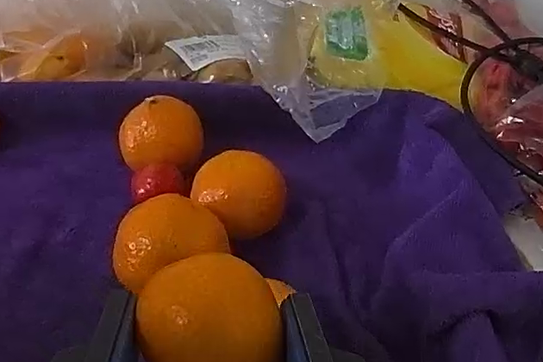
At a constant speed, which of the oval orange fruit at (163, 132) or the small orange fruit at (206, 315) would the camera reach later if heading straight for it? the oval orange fruit
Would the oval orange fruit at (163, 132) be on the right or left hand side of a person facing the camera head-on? right
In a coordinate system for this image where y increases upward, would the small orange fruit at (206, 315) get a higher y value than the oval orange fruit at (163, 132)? no
